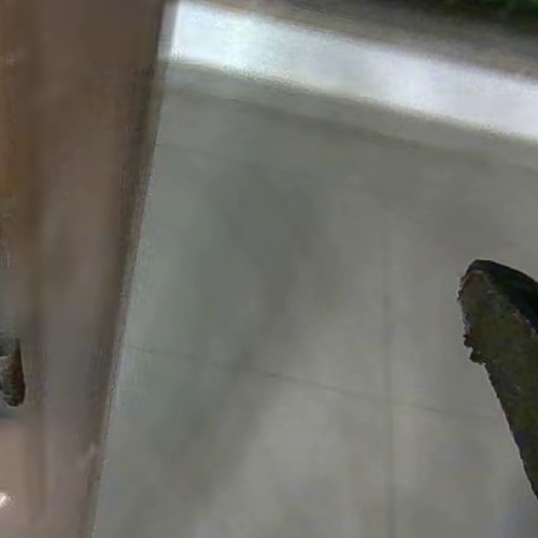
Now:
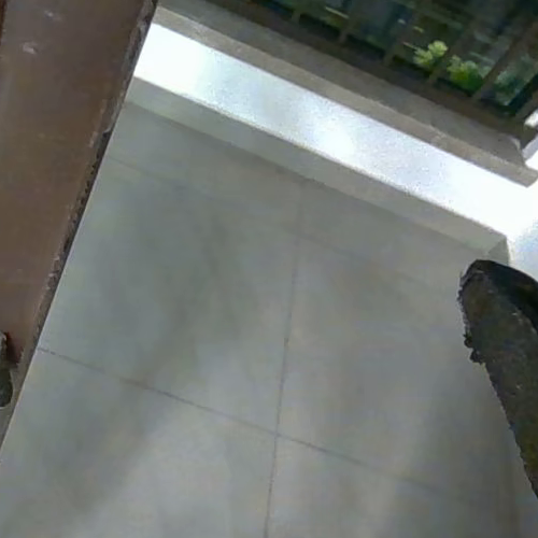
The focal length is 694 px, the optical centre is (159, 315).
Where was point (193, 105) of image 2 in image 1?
[257, 82]
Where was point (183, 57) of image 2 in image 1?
[241, 34]
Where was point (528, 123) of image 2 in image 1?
out of view
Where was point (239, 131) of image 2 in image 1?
[309, 99]
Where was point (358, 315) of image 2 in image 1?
[459, 268]
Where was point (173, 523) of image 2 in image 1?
[295, 498]
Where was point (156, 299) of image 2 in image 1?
[249, 280]
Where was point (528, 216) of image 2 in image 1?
out of view
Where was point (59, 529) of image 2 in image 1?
[185, 515]
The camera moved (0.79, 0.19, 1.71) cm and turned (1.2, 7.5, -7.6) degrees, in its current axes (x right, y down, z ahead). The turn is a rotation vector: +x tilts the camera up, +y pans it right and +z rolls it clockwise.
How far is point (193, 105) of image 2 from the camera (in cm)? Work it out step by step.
Same point in image 1: (257, 82)
Lens distortion: small
Without the rotation = (257, 82) rotated by (-1.2, -7.5, 7.6) degrees = (194, 110)
Shift in y = 110 − 105 = 5 px, too small to triangulate
Depth ≈ 164.2 cm
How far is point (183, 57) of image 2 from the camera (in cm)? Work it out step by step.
Same point in image 1: (241, 34)
Lens distortion: small
Without the rotation = (241, 34) rotated by (-1.2, -7.5, 7.6) degrees = (185, 61)
Shift in y = 61 − 57 = 4 px, too small to triangulate
Depth ≈ 159.6 cm
